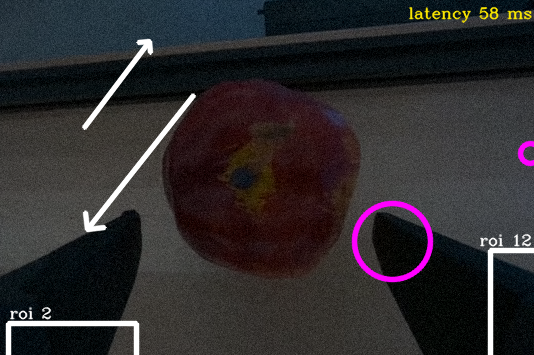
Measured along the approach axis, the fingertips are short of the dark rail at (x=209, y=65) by 99 millimeters.
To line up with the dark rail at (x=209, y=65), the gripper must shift left.
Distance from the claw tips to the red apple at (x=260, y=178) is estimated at 20 millimeters.
